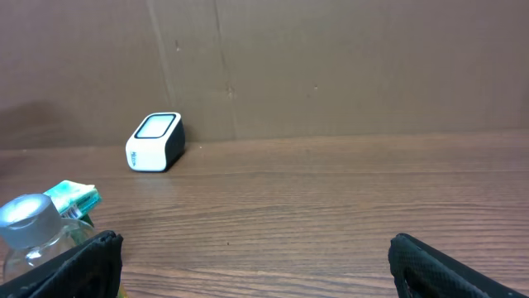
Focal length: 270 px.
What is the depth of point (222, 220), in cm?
39.3
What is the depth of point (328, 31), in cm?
53.7
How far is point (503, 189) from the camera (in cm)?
39.3
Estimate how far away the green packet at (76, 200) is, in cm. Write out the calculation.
True size ≈ 5.3 cm
Edges: (46, 191), (95, 206)
Size in pixels = √((95 − 46)² + (206 − 191)²) = 51 px
Distance = focal length × true size / size in pixels = 270 × 5.3 / 51 = 28.1 cm
